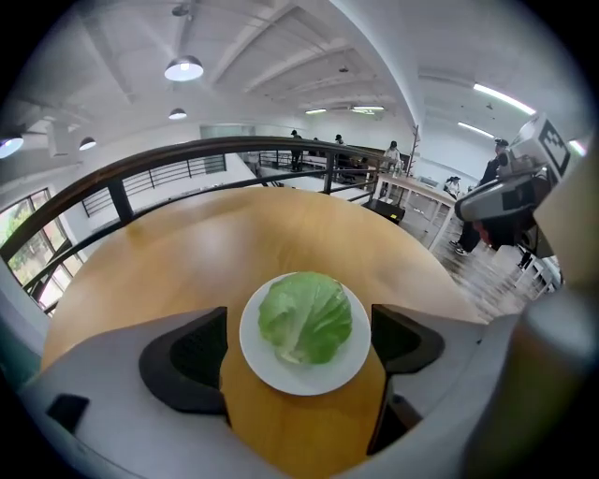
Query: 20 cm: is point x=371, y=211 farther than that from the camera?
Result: yes
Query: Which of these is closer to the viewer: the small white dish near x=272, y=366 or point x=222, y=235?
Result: small white dish near x=272, y=366
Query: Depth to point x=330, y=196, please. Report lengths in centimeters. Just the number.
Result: 55.3
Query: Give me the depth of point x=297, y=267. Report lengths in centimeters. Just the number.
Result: 23.3
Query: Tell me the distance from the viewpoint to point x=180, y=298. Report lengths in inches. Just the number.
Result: 6.3
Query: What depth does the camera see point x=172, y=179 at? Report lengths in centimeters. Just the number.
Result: 388.4
